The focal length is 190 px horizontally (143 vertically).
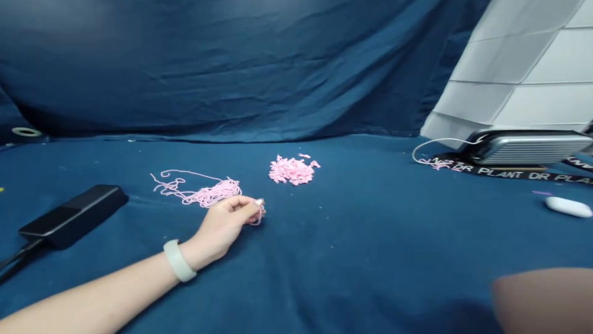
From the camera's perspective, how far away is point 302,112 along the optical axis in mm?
646

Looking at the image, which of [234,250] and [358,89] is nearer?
[234,250]

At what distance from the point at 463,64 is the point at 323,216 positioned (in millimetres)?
682

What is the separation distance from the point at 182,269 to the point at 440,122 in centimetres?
86.8

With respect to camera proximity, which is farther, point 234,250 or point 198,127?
point 198,127

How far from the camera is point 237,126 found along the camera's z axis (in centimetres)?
66.1

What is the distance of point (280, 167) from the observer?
49.7cm

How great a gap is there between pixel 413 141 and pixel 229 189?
2.238 feet

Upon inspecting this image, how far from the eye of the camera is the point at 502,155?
556 mm

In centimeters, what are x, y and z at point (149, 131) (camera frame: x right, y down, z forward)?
(-56.2, -17.8, 64.1)

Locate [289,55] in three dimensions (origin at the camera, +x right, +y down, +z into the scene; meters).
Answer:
(-0.018, -0.431, 0.524)

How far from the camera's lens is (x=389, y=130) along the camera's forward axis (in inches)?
30.61

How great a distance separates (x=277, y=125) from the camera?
0.661m

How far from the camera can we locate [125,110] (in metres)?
0.533

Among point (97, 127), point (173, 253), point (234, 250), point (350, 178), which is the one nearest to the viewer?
point (173, 253)

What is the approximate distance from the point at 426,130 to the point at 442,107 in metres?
0.119

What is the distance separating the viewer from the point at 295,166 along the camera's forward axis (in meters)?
0.499

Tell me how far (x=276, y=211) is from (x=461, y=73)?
2.375ft

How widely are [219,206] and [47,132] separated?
90.5 cm

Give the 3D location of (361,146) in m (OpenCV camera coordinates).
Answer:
(0.213, -0.093, 0.691)

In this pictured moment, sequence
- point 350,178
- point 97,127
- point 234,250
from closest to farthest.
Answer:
point 234,250
point 350,178
point 97,127

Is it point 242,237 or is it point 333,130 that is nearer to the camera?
point 242,237

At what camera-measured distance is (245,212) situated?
11.00 inches
